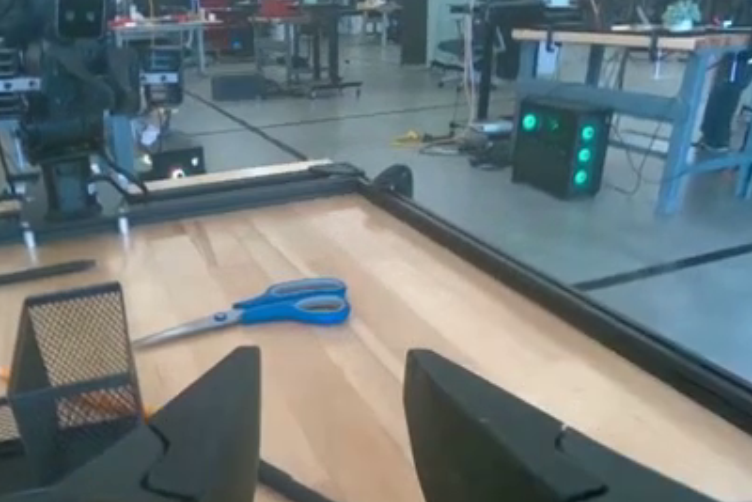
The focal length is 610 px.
For the fingertips to be even with the scissors near (307, 301), the arm must advance 0.385 m.
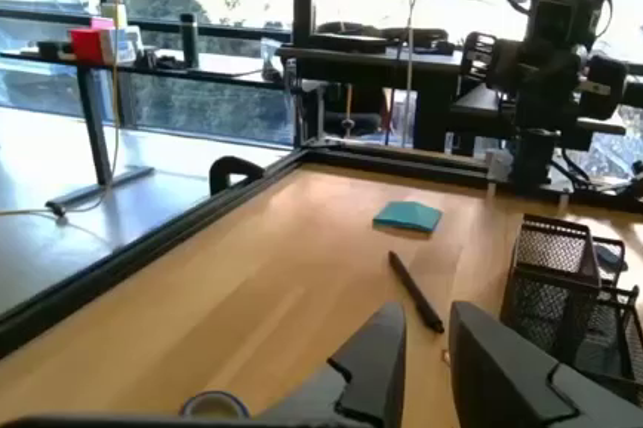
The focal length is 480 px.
For the fingertips to be even with the black pen near (427, 313), the arm must advance 0.277 m.
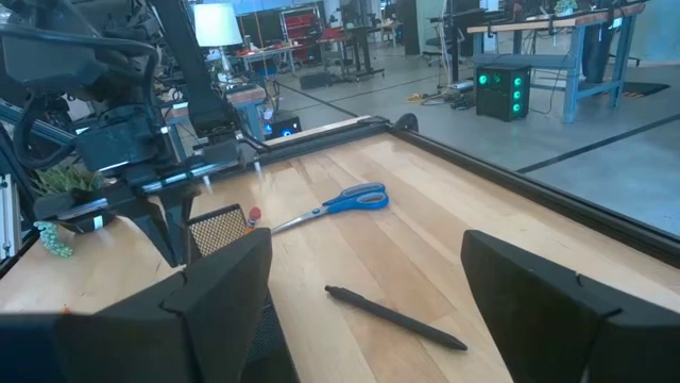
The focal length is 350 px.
For the fingertips to be even with the scissors near (362, 197), the arm must advance 0.388 m.
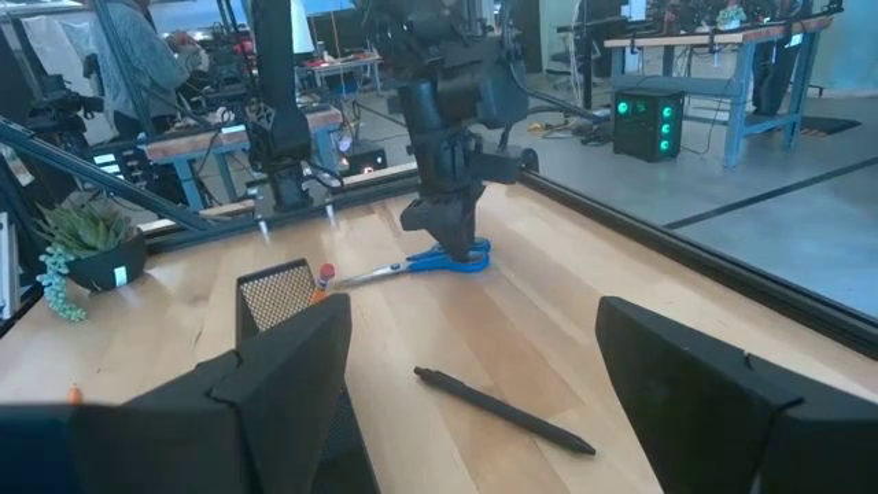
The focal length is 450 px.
For the fingertips to be even with the black pen near (434, 378), the arm must advance 0.195 m.
